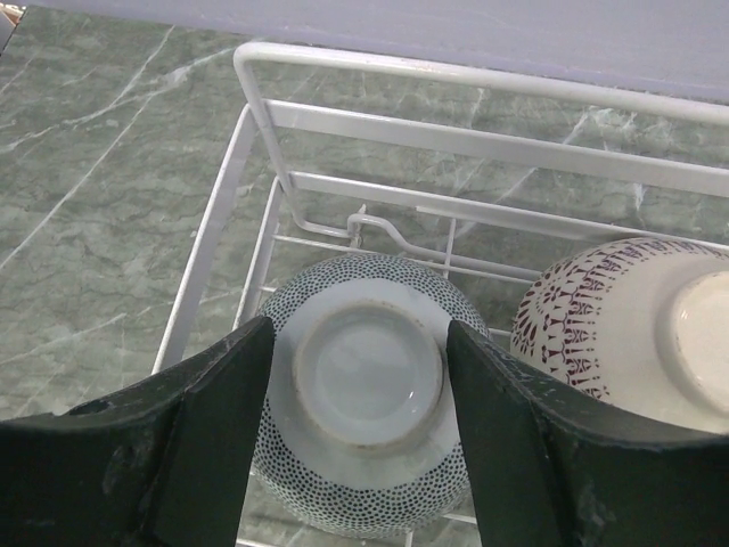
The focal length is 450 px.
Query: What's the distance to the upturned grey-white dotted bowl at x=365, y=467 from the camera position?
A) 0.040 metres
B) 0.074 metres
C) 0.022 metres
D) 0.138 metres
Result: D)
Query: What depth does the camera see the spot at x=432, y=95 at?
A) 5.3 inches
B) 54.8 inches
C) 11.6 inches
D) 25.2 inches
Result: C)
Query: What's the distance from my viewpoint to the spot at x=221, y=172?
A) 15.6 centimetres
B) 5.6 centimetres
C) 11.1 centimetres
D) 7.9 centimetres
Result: A)
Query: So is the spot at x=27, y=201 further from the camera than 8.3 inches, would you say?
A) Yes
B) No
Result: A)
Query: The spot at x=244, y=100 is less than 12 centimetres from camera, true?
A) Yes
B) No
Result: B)
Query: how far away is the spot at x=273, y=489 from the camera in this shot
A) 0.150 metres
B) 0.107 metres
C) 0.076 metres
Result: A)
